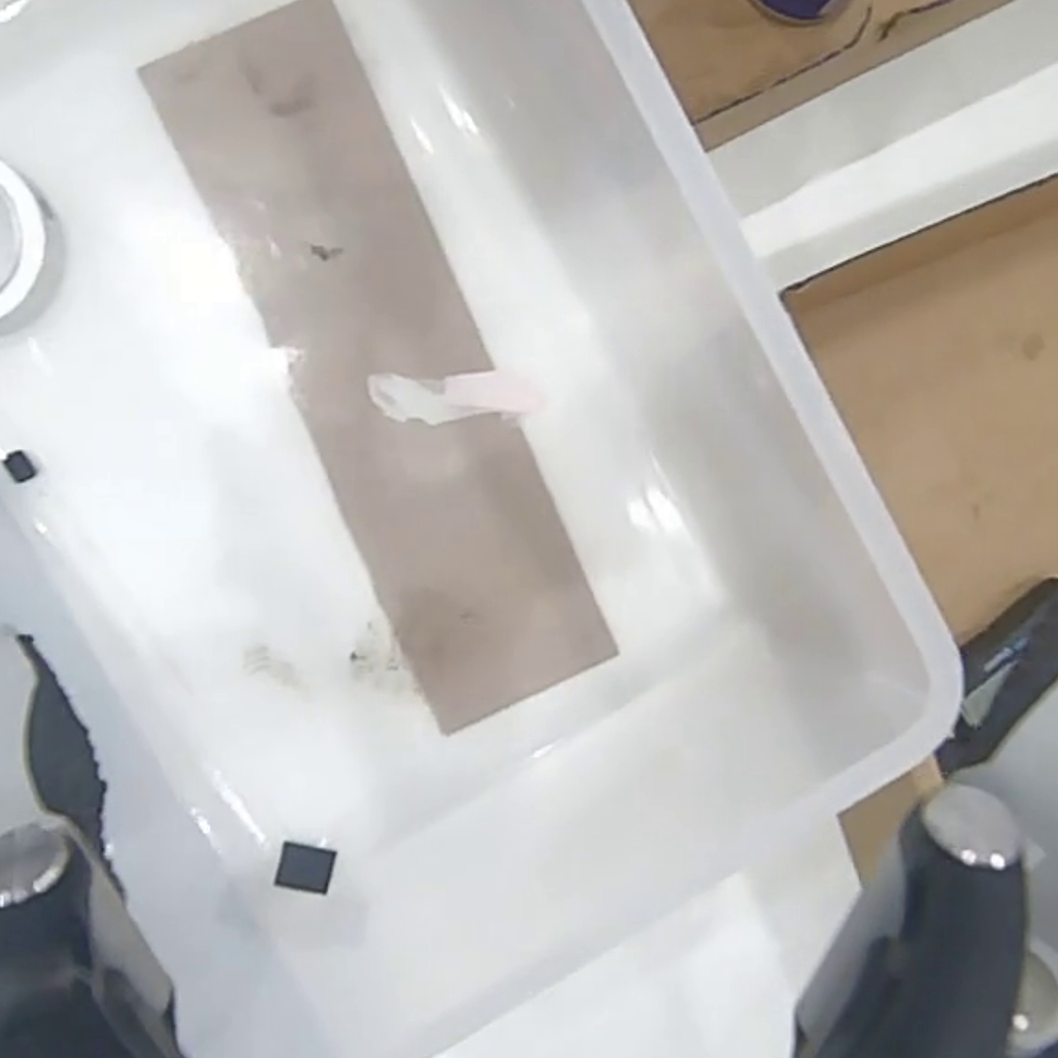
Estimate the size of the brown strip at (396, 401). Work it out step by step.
Physical size ≈ 21.5 cm
Opposite edges: (234, 30), (526, 697)
Apparent size = √((526 − 234)² + (697 − 30)²) = 728 px
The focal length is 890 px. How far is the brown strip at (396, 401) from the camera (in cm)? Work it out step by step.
Depth = focal length × physical size / apparent size = 890 × 21.5 / 728 = 26.3 cm
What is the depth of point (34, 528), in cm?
25.7
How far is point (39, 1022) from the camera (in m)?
0.070
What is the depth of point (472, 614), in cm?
27.7
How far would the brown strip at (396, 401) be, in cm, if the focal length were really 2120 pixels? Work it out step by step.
Depth = focal length × physical size / apparent size = 2120 × 21.5 / 728 = 62.6 cm
